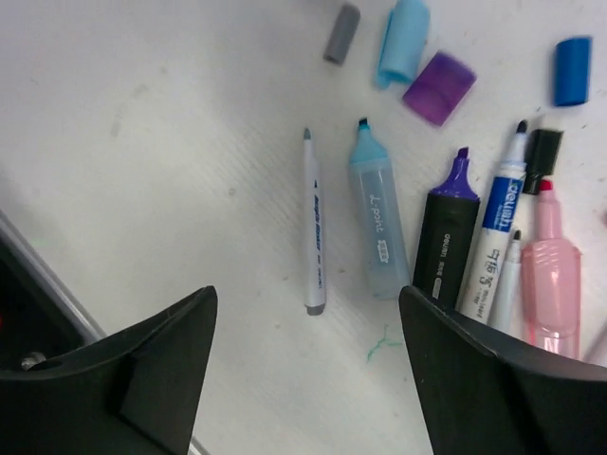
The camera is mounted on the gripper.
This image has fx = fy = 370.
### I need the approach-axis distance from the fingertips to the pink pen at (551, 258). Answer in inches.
That'd be 1.2 in.

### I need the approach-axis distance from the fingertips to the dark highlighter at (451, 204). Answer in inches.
That'd be 2.2 in.

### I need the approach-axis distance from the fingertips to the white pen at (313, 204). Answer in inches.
That'd be 3.1 in.

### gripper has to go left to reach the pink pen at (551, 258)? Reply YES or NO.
NO

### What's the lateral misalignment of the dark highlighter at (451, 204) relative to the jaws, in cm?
Should be 7.5 cm to the right.

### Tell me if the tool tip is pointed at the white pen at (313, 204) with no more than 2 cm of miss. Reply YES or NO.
NO

